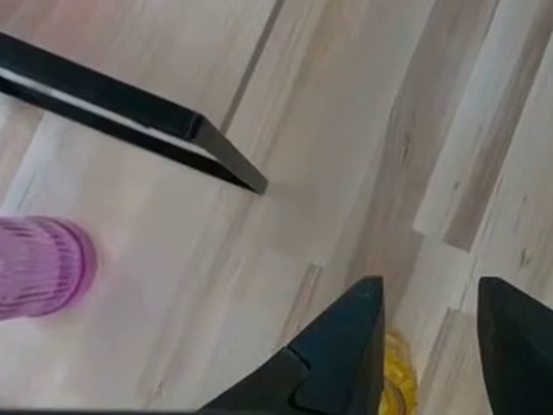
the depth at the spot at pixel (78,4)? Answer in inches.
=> 10.6 inches
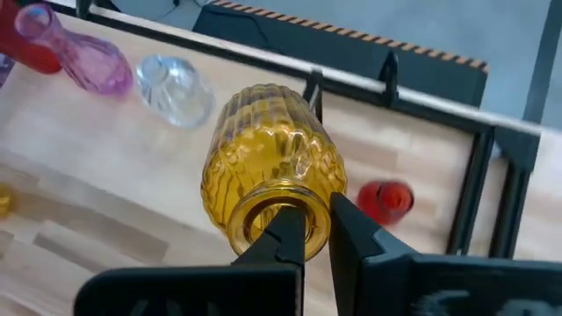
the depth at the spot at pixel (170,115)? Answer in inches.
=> 12.4 inches
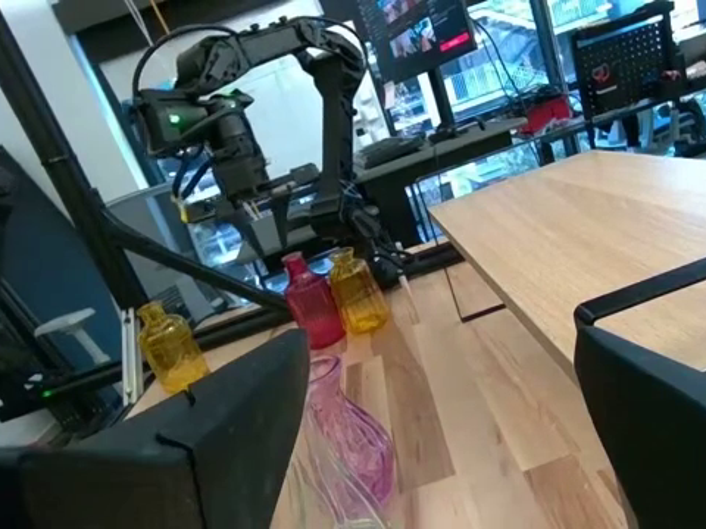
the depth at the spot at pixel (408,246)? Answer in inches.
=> 47.3 inches
